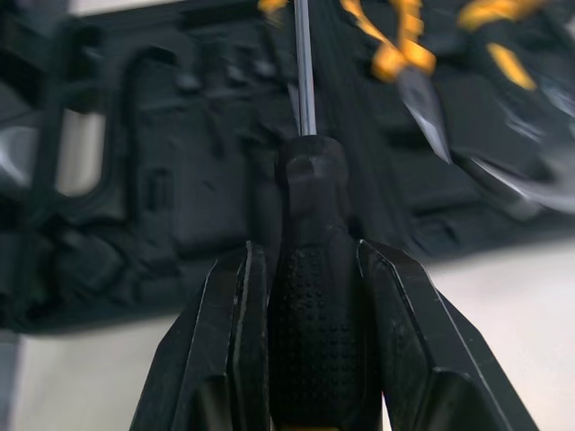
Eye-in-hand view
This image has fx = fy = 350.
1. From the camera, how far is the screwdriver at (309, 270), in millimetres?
About 80mm.
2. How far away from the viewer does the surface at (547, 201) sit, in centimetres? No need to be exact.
Maybe 18cm.
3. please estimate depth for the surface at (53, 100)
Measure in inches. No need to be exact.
Depth: 9in.
